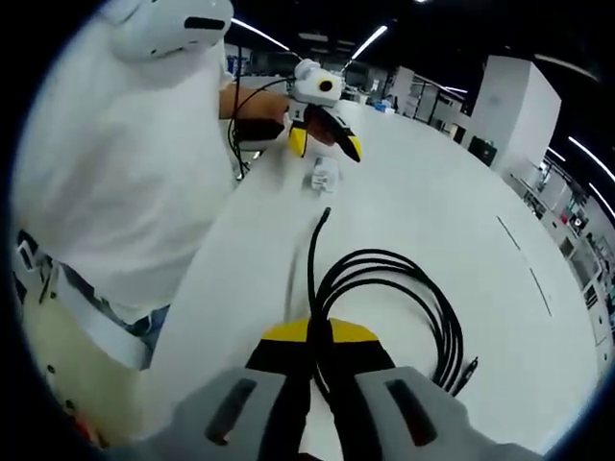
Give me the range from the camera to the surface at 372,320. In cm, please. 15.3
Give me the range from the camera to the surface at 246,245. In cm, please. 19.0
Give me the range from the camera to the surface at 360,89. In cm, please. 465.4
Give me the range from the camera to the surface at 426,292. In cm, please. 18.1
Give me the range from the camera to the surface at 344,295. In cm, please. 16.8
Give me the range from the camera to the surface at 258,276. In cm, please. 16.7
